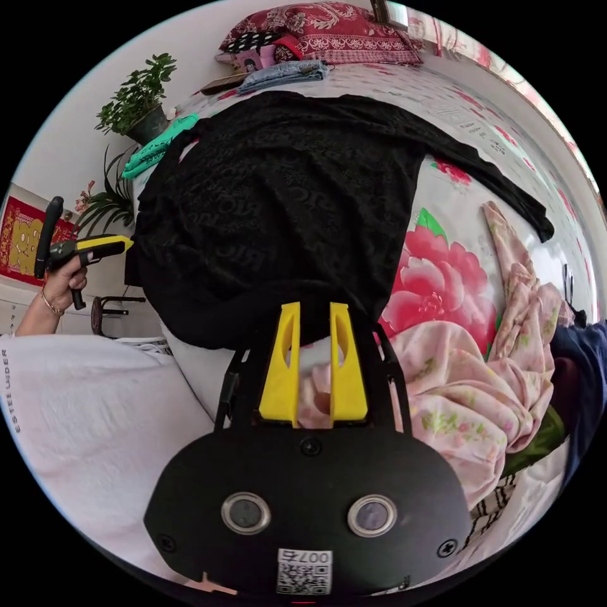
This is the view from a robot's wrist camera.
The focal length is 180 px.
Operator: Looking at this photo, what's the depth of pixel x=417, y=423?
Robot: about 5.3 inches
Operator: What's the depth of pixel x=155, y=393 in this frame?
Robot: about 8.6 inches
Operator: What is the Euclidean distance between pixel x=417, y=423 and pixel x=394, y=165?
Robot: about 15.7 inches
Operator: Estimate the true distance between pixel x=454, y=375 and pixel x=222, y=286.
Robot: about 13.9 inches
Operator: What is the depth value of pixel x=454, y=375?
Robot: about 6.6 inches
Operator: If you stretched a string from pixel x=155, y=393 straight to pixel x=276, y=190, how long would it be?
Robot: about 16.2 inches
